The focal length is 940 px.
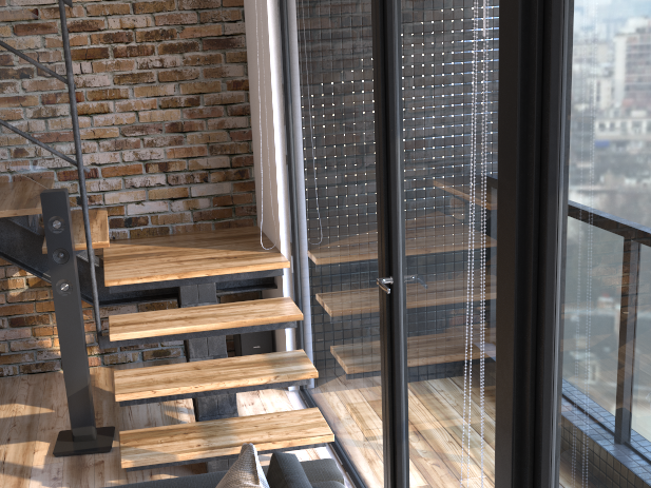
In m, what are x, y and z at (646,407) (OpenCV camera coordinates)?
(0.56, 0.29, 1.69)

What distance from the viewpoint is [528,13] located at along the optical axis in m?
1.93

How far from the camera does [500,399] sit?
7.15 ft

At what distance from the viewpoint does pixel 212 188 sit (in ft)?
17.1

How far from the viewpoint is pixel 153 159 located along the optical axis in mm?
5116

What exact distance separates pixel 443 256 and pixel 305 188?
5.65 ft

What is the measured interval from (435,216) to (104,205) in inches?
113

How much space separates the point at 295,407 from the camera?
4.62 m

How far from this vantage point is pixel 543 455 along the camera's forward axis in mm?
2079

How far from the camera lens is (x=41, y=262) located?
15.2 ft

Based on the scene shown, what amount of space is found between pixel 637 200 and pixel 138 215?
3.83 metres

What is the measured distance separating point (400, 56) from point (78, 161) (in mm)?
1771

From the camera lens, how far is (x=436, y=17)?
8.29ft

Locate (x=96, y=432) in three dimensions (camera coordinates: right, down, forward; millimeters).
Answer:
(-1077, 889, 4299)

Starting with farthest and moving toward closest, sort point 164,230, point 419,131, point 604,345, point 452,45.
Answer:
point 164,230 > point 419,131 > point 452,45 > point 604,345

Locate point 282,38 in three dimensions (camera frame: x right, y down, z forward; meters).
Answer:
(-0.20, -0.95, 4.40)

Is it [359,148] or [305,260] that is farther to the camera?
[305,260]

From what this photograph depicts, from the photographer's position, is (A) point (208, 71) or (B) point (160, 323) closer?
(B) point (160, 323)

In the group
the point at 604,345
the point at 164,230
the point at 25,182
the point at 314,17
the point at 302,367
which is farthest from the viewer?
the point at 164,230

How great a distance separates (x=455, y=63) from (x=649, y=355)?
102 centimetres

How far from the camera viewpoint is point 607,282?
178 cm

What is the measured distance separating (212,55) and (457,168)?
2.89m
